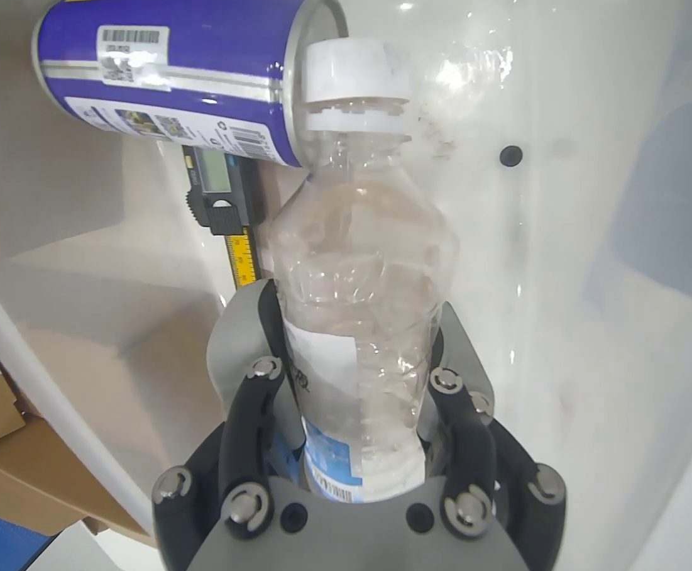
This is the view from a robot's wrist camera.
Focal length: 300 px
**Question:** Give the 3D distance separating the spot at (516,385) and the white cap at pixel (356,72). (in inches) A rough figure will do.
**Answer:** The distance is about 7 in.

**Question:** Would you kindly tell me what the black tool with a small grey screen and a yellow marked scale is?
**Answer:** A digital caliper

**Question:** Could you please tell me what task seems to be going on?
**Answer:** Gripping an item in a bin

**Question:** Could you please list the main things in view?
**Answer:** Bottle, can, digital caliper, gripper, plastic bin

